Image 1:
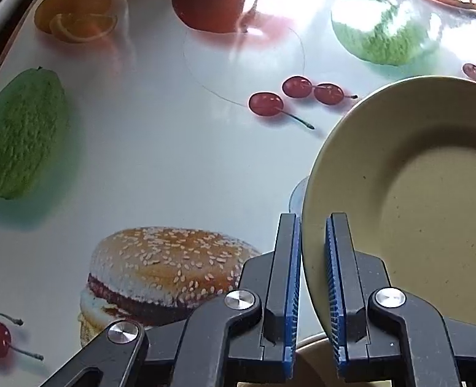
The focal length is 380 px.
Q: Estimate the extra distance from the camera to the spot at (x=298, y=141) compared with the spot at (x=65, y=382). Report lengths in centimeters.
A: 14.9 centimeters.
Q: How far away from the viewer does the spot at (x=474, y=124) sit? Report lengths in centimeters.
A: 14.7 centimeters.
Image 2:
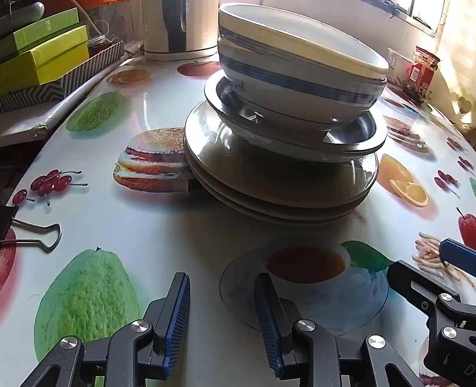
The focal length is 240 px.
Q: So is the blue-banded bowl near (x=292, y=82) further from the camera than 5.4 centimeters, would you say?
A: Yep.
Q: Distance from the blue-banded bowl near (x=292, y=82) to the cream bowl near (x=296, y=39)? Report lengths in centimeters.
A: 2.2 centimeters.
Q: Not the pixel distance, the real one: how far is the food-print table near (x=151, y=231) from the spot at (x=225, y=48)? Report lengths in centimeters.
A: 11.7 centimeters.
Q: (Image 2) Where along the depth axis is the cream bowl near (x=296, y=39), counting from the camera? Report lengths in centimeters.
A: 8.8 centimeters.
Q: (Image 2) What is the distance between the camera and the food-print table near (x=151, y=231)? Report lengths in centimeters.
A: 14.5 centimeters.
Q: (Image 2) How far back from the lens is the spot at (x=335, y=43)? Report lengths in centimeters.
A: 15.2 centimeters.
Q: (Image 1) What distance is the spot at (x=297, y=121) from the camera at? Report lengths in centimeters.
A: 21.7 centimeters.
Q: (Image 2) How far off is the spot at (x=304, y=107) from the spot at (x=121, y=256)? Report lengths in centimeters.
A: 13.4 centimeters.
